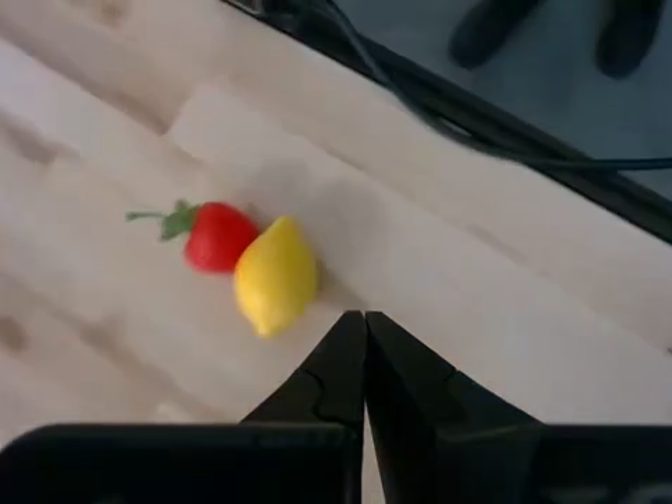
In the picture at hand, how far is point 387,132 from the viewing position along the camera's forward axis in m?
0.263

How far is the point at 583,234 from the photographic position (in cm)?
24.9

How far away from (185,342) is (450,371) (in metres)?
0.220

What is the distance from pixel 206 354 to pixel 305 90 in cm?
16.6

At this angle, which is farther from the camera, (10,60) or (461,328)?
(10,60)

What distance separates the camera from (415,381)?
0.230 ft

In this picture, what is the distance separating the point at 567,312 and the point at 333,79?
0.612ft

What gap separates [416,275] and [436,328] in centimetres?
3.1

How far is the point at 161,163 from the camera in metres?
0.274

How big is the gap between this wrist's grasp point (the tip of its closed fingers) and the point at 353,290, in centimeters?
14.8

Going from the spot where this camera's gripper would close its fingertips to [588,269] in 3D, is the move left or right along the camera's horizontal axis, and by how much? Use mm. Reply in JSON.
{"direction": "right", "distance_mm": 129}

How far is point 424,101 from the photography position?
0.854ft

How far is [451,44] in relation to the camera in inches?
10.32

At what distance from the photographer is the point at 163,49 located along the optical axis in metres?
0.280

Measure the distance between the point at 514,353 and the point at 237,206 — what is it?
0.177 metres

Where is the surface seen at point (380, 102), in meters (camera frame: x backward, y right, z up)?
(-0.264, 0.025, 0.086)

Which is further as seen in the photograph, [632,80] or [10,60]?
[10,60]

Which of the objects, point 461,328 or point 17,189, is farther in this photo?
point 17,189

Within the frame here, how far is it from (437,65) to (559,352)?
0.571ft

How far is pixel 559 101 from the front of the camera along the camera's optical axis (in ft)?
0.837

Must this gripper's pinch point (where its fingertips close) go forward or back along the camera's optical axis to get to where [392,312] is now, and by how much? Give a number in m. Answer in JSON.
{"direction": "forward", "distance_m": 0.145}

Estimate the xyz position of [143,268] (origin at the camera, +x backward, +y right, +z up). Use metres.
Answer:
(-0.269, -0.116, -0.010)

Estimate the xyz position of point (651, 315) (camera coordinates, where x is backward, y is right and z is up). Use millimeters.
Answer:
(-242, 169, -34)

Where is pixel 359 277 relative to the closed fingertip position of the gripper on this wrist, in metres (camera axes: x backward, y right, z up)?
(-0.148, 0.004, 0.005)

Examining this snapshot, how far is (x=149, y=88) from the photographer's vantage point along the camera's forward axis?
279 mm
